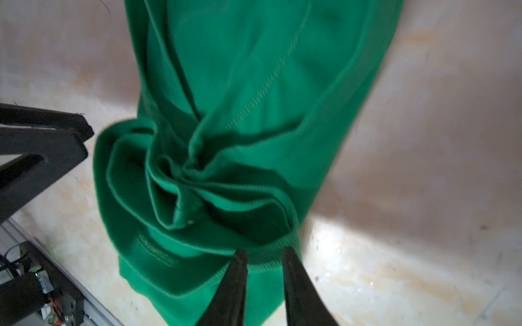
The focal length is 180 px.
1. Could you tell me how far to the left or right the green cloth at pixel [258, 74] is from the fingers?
0.2 cm to the left
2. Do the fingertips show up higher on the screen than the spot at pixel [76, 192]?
no
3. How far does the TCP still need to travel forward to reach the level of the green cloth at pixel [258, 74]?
roughly 6.2 cm
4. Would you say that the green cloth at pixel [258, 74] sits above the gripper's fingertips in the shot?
yes
